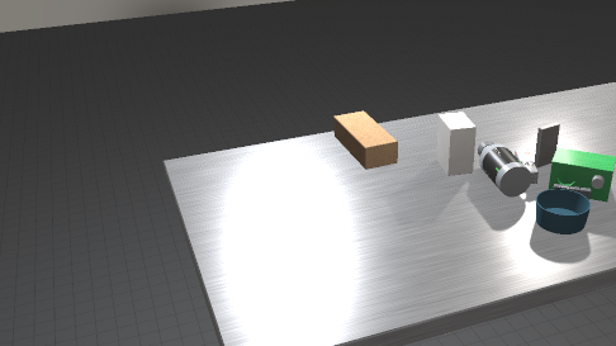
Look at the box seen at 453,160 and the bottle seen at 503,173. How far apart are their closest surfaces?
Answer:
0.8cm.
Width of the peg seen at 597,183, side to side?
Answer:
1.7cm.
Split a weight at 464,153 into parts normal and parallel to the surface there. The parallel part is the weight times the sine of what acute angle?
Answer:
90°.
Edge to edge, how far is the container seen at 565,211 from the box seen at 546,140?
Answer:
12.6cm.
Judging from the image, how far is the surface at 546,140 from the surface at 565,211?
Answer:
15.3cm.
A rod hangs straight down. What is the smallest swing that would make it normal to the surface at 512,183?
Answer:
90°.
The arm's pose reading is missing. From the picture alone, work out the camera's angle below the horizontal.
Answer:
28°.
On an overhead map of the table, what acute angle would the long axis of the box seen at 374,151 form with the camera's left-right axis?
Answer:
71°.
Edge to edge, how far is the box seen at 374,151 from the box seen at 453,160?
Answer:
6.7cm.
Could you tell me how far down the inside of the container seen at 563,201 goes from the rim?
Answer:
3.1cm.
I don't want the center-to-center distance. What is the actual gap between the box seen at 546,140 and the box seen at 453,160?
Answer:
10.6cm.
